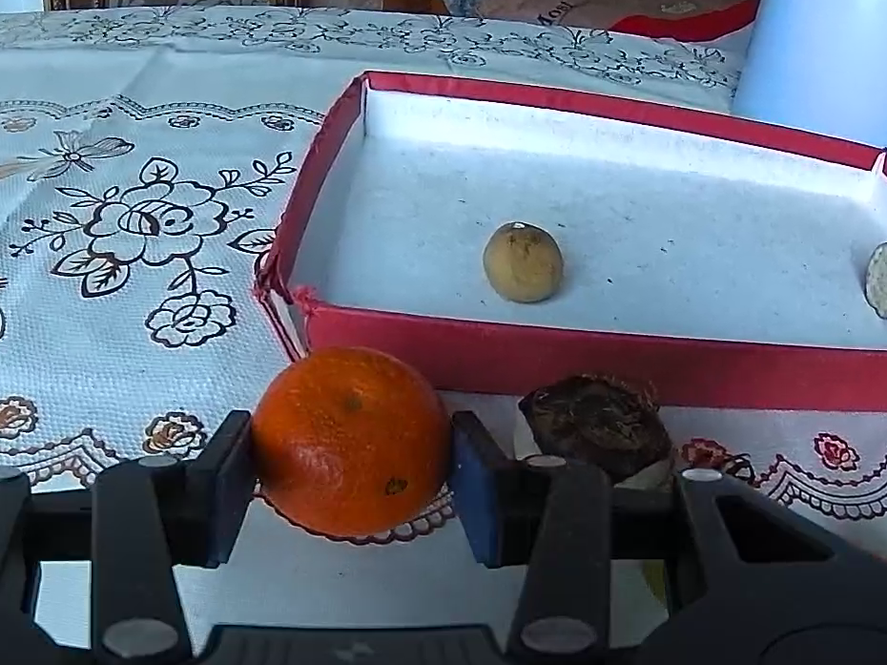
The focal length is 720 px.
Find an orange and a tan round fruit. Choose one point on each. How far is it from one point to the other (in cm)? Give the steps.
Orange: pixel (350, 432), depth: about 13.5 cm
Tan round fruit: pixel (526, 269), depth: about 24.3 cm
Gap in the image plane: about 6.7 cm
Depth gap = 24.3 - 13.5 = 10.8 cm
Total distance = sqrt(gap in the image plane^2 + depth gap^2) = sqrt(6.7^2 + 10.8^2) = 12.7 cm
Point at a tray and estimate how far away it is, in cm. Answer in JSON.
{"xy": [716, 243], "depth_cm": 29.7}
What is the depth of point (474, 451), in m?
0.122
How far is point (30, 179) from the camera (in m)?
0.322
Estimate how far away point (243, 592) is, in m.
0.155
